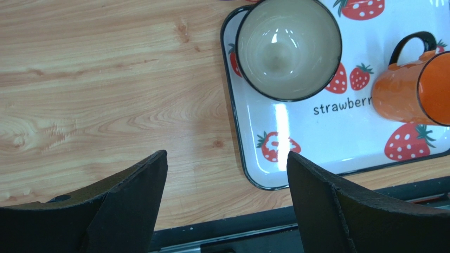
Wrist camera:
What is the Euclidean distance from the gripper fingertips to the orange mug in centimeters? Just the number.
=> 26.5
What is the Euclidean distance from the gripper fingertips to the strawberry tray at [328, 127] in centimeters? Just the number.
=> 25.4
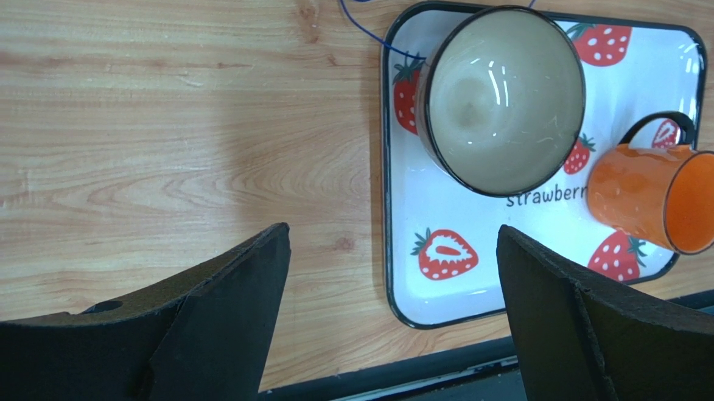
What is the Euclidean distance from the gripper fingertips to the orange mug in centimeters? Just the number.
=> 27.5
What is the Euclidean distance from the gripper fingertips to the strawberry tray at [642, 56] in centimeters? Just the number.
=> 37.5
